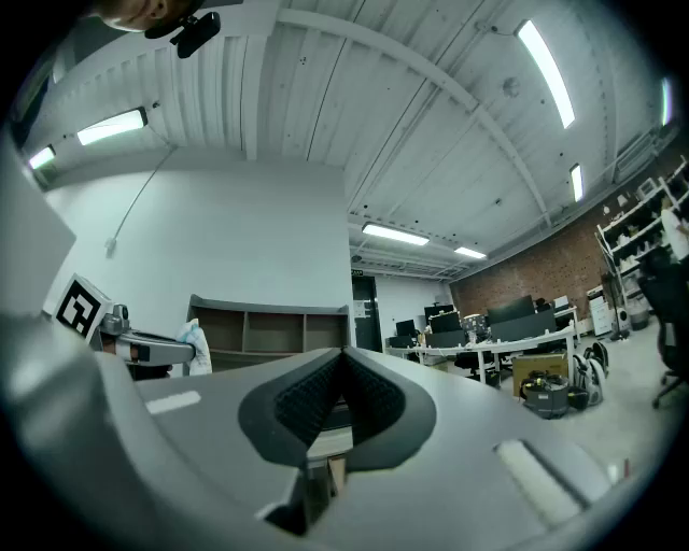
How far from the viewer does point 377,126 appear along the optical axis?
126.0 centimetres

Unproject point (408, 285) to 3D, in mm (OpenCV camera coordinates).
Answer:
(1860, 425, 4618)

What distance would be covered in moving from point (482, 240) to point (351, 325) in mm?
4160

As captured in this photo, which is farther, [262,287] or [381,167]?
[381,167]

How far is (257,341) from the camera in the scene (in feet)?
2.650

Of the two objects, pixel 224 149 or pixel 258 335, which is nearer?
pixel 258 335

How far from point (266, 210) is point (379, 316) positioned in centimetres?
354.6

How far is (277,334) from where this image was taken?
864 mm

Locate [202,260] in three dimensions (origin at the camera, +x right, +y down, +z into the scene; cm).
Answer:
(-91.2, -6.7, 84.5)

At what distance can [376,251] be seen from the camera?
127.63 inches

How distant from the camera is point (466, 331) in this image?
2.020 metres

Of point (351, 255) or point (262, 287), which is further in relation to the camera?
point (351, 255)

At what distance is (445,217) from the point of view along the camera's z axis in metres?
2.569

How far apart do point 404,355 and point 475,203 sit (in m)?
3.561

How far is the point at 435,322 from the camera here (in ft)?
8.311

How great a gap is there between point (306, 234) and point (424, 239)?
1.961 m

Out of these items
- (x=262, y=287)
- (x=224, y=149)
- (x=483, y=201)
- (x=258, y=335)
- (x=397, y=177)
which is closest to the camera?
(x=258, y=335)

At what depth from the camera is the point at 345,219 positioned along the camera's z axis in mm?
1398

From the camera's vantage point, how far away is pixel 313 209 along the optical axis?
1.313m

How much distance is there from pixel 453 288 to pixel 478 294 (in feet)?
2.867

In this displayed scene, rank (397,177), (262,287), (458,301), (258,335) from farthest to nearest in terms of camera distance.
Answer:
1. (458,301)
2. (397,177)
3. (262,287)
4. (258,335)

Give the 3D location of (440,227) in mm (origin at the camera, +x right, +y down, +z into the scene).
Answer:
(1838, -846, 2828)

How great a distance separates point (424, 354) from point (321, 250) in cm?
280.6
